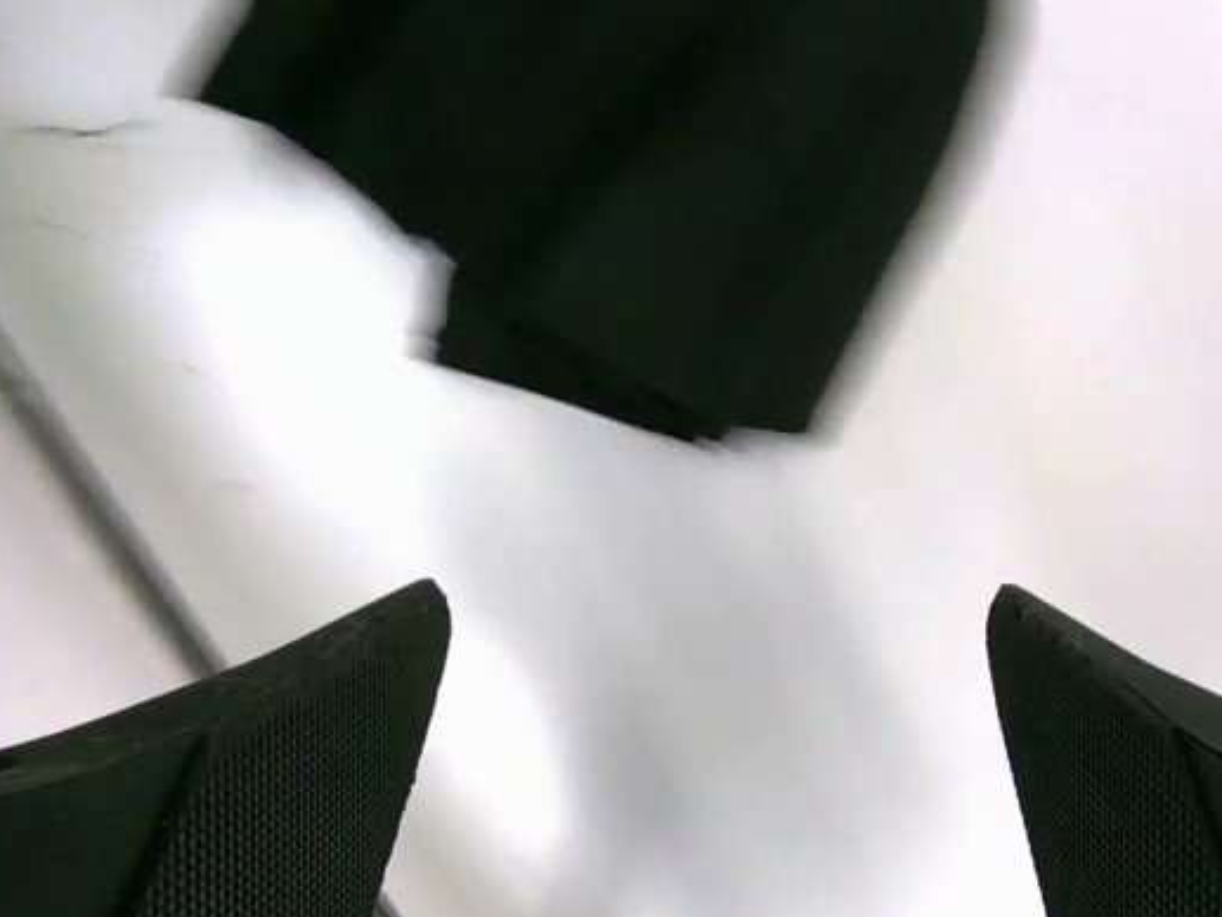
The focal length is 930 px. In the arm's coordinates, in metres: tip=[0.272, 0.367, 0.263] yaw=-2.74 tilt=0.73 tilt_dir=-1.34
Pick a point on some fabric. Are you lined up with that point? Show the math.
Fabric: at (665, 135)
Where the gripper would land if lowered vertically: (654, 442)
Gap right in the picture ≈ 0.004 m
Gap up in the picture ≈ 0.115 m
Picture right, in the arm's axes = (cos(yaw), sin(yaw)) = (cos(-2.74), sin(-2.74)) = (-0.920, -0.391)
Picture up, in the arm's axes = (-sin(yaw), cos(yaw)) = (0.391, -0.920)
Move = gap right · picture right + gap up · picture up = 0.004 · (-0.920, -0.391) + 0.115 · (0.391, -0.920) = (0.041, -0.107) m
Goal = tip + move = (0.272, 0.367) + (0.041, -0.107) = (0.313, 0.260) m
Length of the move = √(0.041² + (-0.107)²) = 0.115 m
Lined up (within 0.02 m)? 0.115 ≥ 0.02, so no
